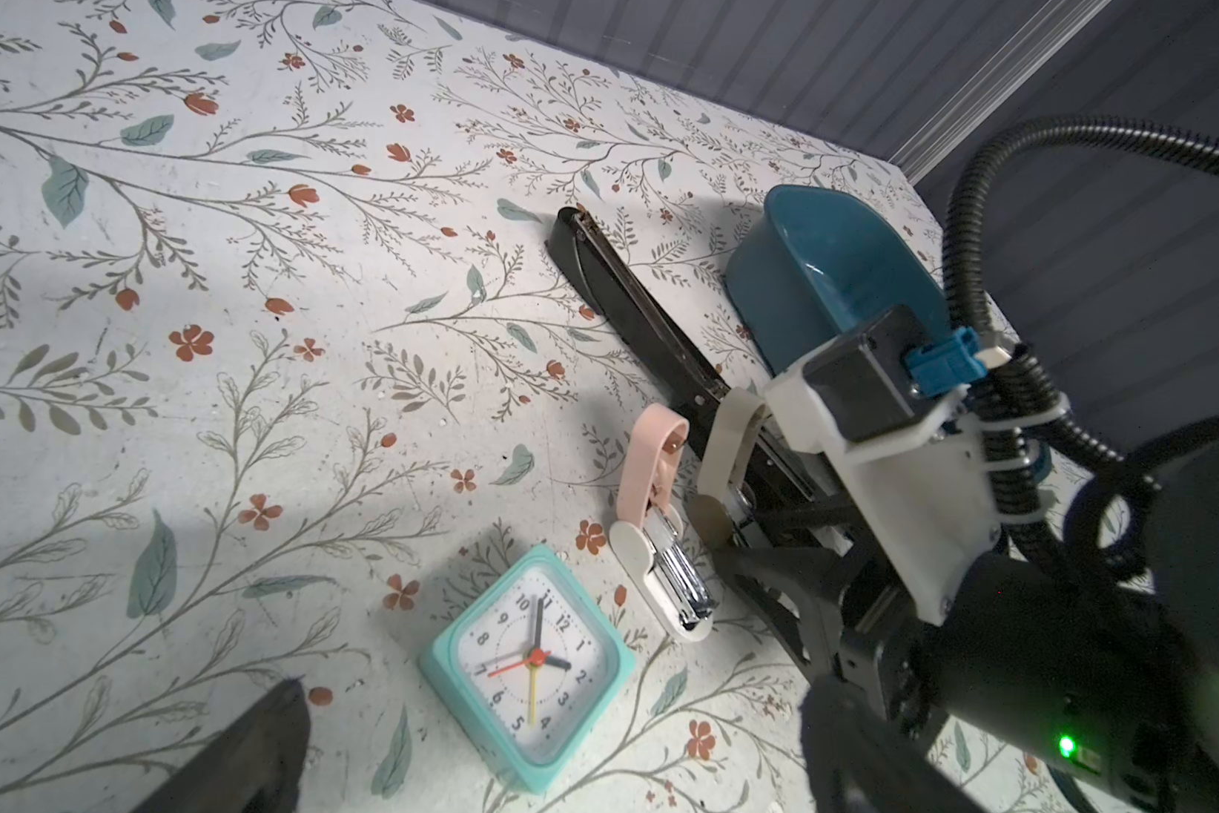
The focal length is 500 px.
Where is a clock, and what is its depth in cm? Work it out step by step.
Position in the image: (526, 668)
Endpoints: (470, 604), (588, 732)
Span in pixels = sqrt((588 - 470)^2 + (732 - 604)^2) = 174 px
Physical span: about 6.0 cm
Distance = focal length * physical span / span in pixels = 500 * 6.0 / 174 = 17.2 cm
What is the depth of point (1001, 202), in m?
0.67
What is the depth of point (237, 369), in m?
0.22
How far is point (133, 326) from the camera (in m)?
0.21
